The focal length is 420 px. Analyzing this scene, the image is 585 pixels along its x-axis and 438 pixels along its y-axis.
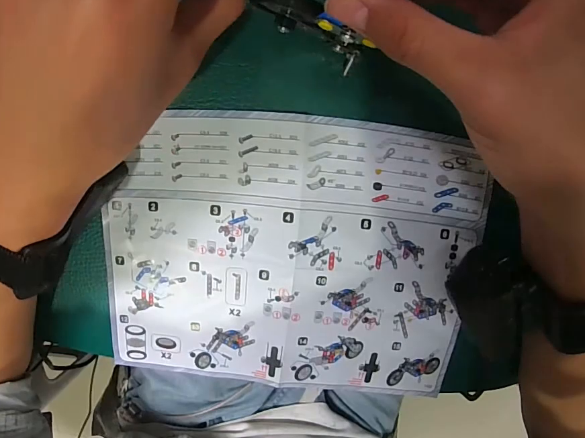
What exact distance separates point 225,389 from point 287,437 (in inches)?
3.16

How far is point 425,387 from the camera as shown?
10.40 inches

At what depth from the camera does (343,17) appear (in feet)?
0.434

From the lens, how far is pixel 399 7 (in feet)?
0.392

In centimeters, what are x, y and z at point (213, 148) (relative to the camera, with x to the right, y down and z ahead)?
(-4.2, -3.9, 22.3)

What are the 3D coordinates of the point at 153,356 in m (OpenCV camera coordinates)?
(-0.092, 0.092, 0.256)

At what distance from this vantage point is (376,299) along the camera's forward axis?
245 millimetres

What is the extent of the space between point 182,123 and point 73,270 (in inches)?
4.72

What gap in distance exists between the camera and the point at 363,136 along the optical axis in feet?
0.730

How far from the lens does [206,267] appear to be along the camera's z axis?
24.0cm

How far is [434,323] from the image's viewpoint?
252 millimetres

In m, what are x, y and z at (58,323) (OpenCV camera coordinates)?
(-0.165, 0.072, 0.253)

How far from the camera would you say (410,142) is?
0.731 ft

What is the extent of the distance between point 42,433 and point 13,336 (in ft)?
0.340

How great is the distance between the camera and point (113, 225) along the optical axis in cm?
23.2
